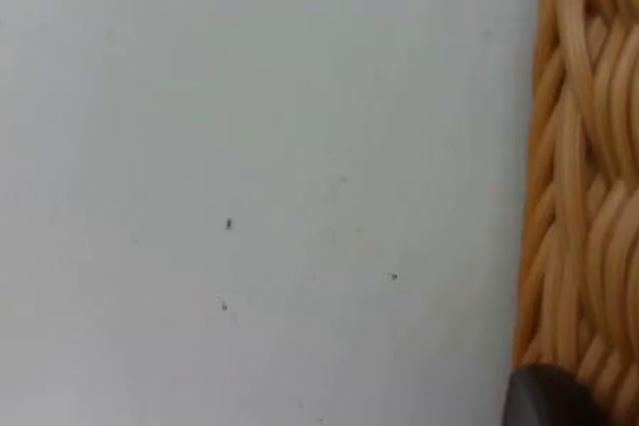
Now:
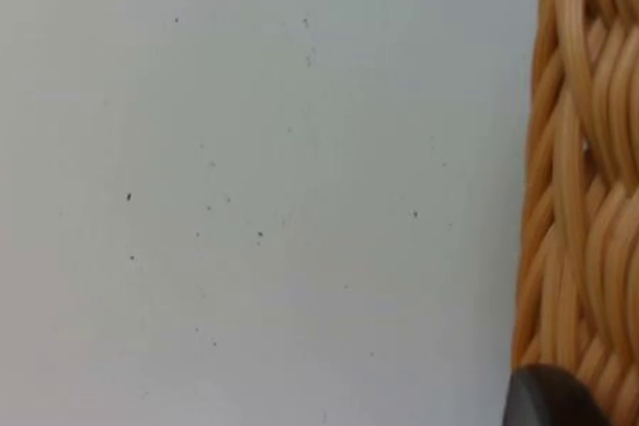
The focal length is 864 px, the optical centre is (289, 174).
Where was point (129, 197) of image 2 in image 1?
[228, 222]
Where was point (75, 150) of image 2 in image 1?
[160, 155]
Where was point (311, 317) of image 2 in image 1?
[451, 386]
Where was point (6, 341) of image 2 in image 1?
[49, 423]
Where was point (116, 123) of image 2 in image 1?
[219, 118]
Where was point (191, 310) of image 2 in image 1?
[299, 377]
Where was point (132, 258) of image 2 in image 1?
[226, 307]
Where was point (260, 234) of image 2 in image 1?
[397, 274]
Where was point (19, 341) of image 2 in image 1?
[66, 422]
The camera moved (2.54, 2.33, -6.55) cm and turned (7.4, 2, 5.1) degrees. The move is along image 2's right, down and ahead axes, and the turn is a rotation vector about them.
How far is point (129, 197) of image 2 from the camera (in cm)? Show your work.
Same point in image 1: (228, 222)
Lens distortion: small
With the camera's turn undone = (228, 222) rotated by (-7.4, -2, -5.1) degrees = (206, 342)
Disparity in y = 342 − 197 = 145 px
Pixels from centre = 342 − 174 = 168 px
Depth = (focal length × move down − pixels from centre × move ahead) ÷ disparity = (864 × 2.33 − 168 × (-6.55)) ÷ 145 = (2013.12 − (-1100.4)) ÷ 145 = 3113.52 ÷ 145 = 21.5 cm
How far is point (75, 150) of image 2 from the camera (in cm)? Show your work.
Same point in image 1: (160, 155)
Lens distortion: small
With the camera's turn undone = (160, 155) rotated by (-7.4, -2, -5.1) degrees = (132, 280)
Disparity in y = 280 − 150 = 130 px
Pixels from centre = 280 − 174 = 106 px
Depth = (focal length × move down − pixels from centre × move ahead) ÷ disparity = (864 × 2.33 − 106 × (-6.55)) ÷ 130 = (2013.12 − (-694.3)) ÷ 130 = 2707.42 ÷ 130 = 20.8 cm
